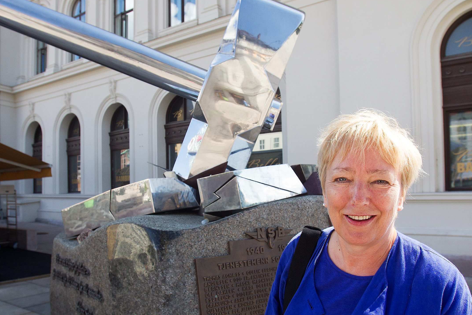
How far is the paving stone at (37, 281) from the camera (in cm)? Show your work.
Opposite edges: (27, 280), (49, 284)
Physical size ≈ 32.1 cm
Apparent size = √((49 − 27)² + (284 − 280)²) = 22 px
Focal length ≈ 390 px
Distance from the camera = focal length × physical size / apparent size = 390 × 32.1 / 22 = 569.0 cm
